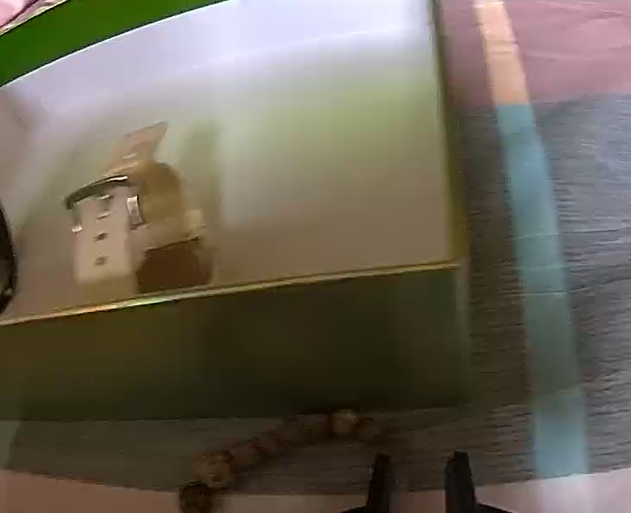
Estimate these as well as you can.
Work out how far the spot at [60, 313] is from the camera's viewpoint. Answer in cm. ~10.7 centimeters.
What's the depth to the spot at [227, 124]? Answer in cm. ~24.6 centimeters.
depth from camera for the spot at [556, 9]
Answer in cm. ~24.5 centimeters.
